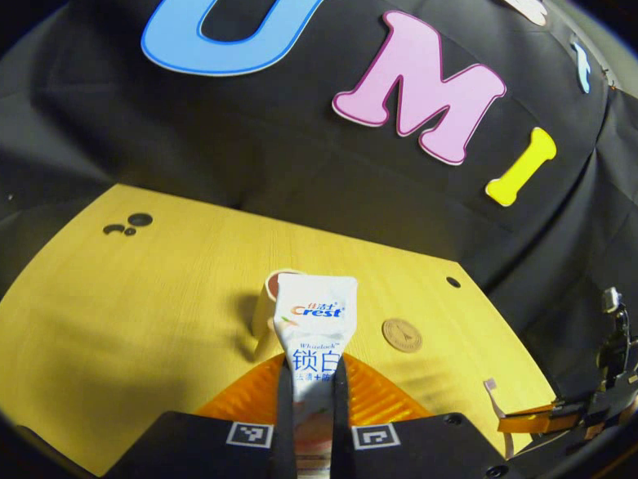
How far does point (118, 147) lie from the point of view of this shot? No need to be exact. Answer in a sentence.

The scene depth at point (118, 147) is 410 millimetres.

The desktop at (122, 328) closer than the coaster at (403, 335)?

yep

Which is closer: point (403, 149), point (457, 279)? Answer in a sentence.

Of point (403, 149) and point (457, 279), nearest the camera position is point (403, 149).

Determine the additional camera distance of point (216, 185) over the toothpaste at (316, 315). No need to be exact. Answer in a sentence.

Point (216, 185) is more remote from the camera than the toothpaste at (316, 315) by 404 millimetres.

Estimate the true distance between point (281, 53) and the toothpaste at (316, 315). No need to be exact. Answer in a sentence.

Between point (281, 53) and the toothpaste at (316, 315), the distance is 444 millimetres.

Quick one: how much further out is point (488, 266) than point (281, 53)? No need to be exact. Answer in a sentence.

With point (281, 53) set to zero depth, point (488, 266) sits at 520 millimetres.

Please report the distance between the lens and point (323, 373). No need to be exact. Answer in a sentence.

In camera coordinates, point (323, 373) has a depth of 114 millimetres.

